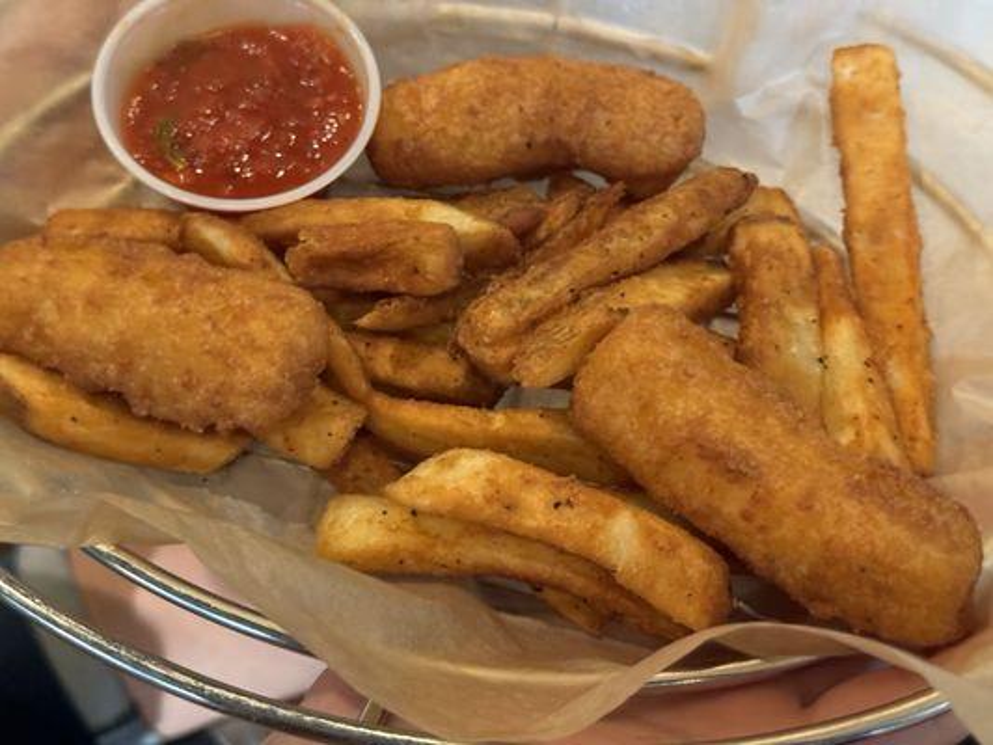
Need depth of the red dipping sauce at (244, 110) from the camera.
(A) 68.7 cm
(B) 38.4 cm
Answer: B
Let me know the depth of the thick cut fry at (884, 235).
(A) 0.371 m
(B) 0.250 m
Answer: A
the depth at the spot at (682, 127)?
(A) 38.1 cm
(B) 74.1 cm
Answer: A
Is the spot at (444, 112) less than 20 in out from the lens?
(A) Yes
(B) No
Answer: A
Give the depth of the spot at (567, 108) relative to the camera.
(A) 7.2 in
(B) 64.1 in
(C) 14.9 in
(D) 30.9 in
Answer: C
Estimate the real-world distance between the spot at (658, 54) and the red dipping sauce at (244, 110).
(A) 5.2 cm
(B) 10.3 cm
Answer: B
